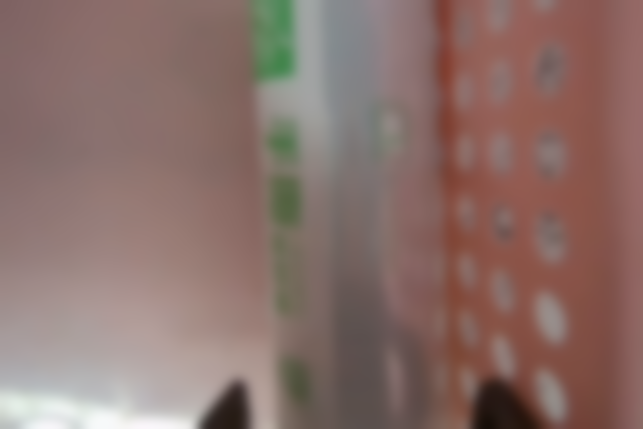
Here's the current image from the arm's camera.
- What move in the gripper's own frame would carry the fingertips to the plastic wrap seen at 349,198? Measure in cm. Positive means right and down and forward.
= [-0.4, -4.5, 1.4]
